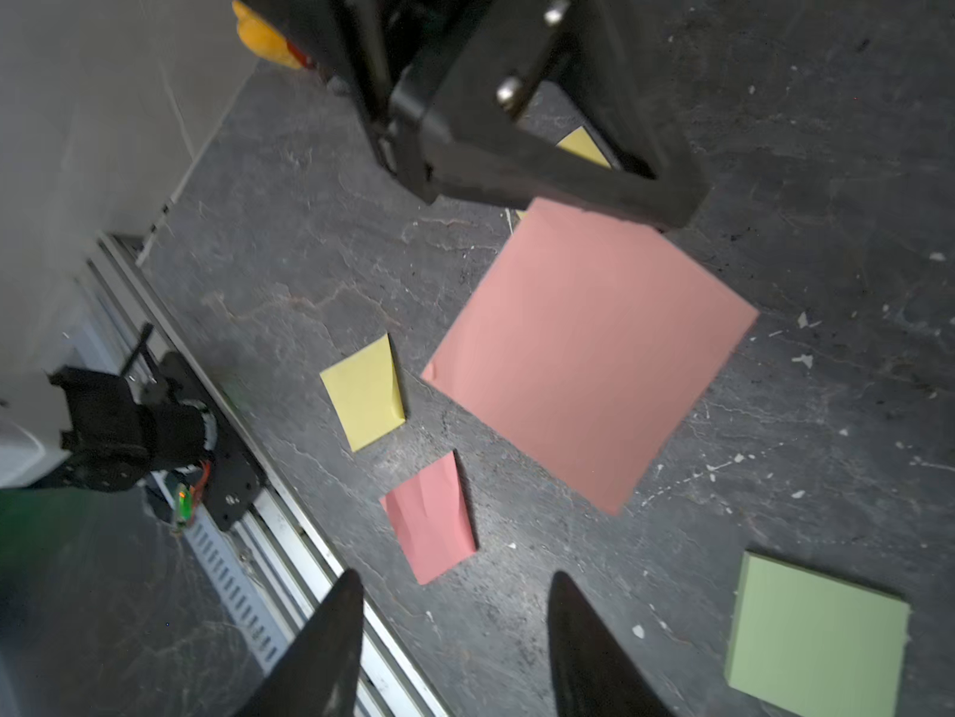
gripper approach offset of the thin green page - 8.4 cm.
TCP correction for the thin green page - Right: 21.5 cm, then down: 16.5 cm.
